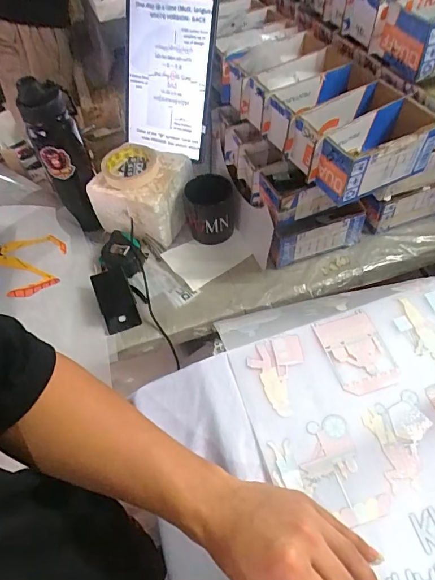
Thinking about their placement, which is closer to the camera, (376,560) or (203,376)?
(376,560)

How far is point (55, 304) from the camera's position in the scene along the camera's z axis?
59.9 centimetres

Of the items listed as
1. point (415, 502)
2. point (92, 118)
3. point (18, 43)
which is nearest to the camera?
point (415, 502)

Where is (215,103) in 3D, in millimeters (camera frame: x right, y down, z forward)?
(-3, -328, 720)

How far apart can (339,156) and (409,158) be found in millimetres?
98

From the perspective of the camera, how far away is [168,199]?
26.38 inches

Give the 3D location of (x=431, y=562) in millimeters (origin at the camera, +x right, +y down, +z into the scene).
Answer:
(180, 229, 343)

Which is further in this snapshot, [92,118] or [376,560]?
[92,118]

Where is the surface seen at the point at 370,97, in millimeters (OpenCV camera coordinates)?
(224, -281, 597)

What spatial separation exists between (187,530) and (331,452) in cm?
15.9

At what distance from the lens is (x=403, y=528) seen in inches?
14.09

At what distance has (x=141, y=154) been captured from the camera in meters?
0.719

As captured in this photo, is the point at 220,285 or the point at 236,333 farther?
the point at 220,285

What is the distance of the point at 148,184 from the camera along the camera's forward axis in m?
0.675

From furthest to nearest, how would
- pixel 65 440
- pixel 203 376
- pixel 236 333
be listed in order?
pixel 236 333 > pixel 203 376 > pixel 65 440

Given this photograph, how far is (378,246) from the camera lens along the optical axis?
0.704m

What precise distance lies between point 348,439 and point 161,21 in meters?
0.710

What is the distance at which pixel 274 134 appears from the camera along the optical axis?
64.0 cm

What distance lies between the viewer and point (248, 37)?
0.694m

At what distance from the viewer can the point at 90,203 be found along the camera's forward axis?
731mm

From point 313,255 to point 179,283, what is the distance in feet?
0.769

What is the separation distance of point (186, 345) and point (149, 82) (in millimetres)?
464

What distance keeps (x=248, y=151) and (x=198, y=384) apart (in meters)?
0.401
